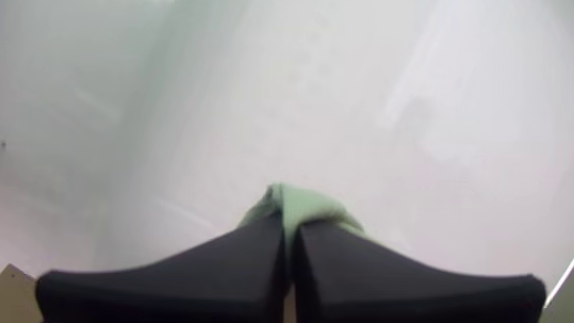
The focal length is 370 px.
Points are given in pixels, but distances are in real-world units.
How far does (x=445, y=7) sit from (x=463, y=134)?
0.281 meters

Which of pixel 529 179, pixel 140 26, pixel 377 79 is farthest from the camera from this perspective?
pixel 529 179

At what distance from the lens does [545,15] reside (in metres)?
0.696

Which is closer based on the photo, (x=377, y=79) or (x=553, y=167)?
(x=377, y=79)

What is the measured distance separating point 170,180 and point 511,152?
0.786m

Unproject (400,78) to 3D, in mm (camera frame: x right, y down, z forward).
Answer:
(229, -164, 698)

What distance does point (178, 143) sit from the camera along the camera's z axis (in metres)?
0.680

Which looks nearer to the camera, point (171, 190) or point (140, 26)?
point (140, 26)

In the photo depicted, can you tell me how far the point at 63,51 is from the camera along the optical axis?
1.966 feet

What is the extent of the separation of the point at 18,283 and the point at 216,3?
67.3cm

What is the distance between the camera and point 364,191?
0.756m

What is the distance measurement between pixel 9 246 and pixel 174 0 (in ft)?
2.301

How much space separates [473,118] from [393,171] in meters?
0.223

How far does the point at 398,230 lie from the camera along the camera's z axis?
79.4cm

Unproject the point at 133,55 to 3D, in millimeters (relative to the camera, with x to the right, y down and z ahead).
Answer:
(-287, -191, 622)

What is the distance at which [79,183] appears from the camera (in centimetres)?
67.6

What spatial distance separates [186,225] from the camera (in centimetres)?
72.9

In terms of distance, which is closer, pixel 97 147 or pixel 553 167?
pixel 97 147

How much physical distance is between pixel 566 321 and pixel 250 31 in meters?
1.518

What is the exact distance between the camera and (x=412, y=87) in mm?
707

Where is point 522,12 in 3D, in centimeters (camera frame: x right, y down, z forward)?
(56.1, -33.9, 68.8)

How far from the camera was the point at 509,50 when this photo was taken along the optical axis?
2.332 feet

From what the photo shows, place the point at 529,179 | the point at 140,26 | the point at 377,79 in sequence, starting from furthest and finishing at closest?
the point at 529,179, the point at 377,79, the point at 140,26
